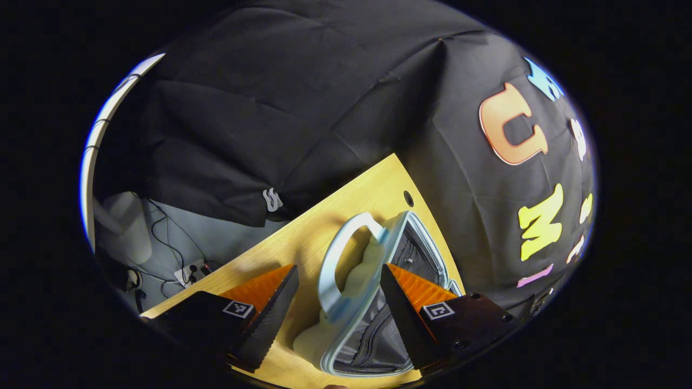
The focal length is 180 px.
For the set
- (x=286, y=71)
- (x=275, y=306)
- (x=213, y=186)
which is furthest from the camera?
(x=213, y=186)

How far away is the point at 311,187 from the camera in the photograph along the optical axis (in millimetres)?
777

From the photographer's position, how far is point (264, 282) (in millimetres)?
101

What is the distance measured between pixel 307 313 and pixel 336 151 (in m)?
0.61

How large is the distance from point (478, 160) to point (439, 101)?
0.26 m

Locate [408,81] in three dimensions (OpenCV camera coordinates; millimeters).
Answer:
(210, -428, 410)

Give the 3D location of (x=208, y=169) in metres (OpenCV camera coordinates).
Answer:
(-0.505, -0.123, 0.494)

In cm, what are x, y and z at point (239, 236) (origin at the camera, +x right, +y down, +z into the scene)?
(-50.3, 21.1, 70.7)

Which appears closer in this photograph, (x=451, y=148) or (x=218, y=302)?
(x=218, y=302)

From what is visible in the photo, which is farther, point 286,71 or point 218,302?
point 286,71

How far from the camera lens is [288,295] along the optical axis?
10.9 cm

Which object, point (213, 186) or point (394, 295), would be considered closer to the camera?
point (394, 295)

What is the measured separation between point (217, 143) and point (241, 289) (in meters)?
0.57

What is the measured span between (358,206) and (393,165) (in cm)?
27.7

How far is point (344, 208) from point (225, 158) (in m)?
0.52

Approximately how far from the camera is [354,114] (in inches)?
20.77

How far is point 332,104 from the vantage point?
18.40 inches

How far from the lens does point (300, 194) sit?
2.666 feet

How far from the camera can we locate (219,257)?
1.859 feet

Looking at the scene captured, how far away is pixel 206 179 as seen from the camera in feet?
1.70

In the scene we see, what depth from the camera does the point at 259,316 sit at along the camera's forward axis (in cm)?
6.0

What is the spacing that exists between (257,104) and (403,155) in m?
0.51

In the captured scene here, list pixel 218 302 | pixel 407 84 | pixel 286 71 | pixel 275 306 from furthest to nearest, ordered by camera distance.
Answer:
pixel 407 84, pixel 286 71, pixel 275 306, pixel 218 302
